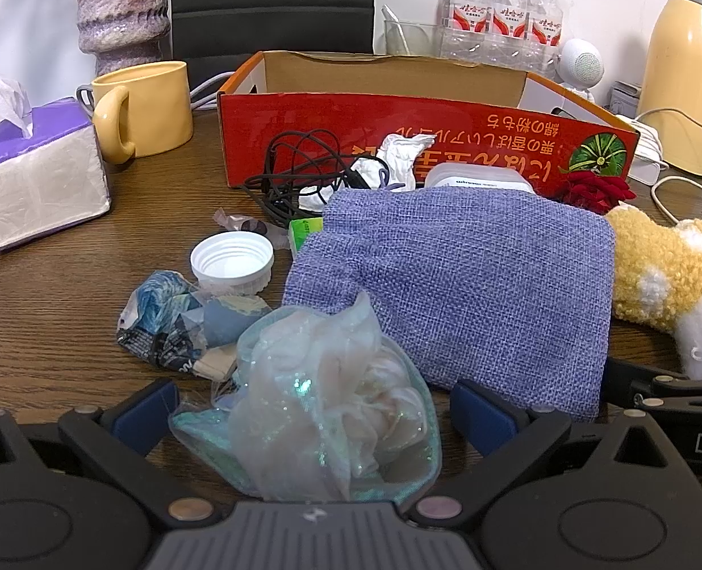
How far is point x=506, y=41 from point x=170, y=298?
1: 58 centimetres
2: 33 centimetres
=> 1: 58 centimetres
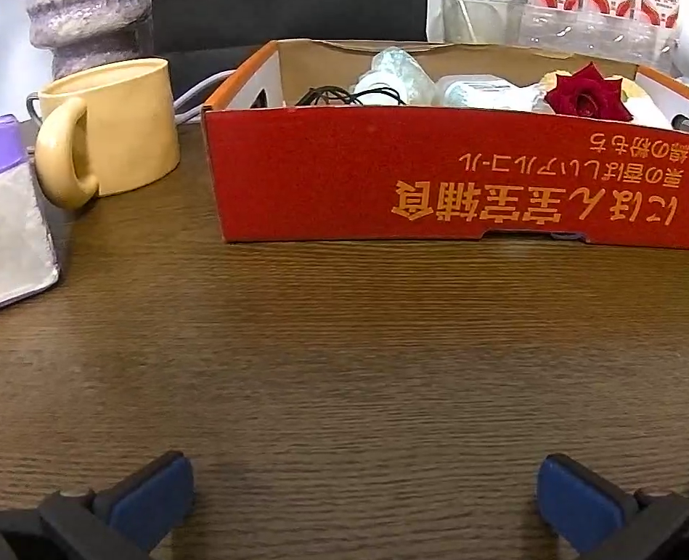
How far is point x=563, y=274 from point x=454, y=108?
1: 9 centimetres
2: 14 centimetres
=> 1: 9 centimetres
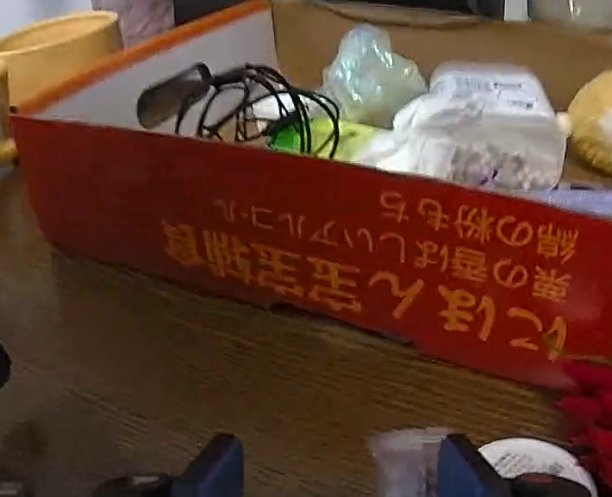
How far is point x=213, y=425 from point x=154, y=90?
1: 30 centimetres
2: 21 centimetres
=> 2: 21 centimetres
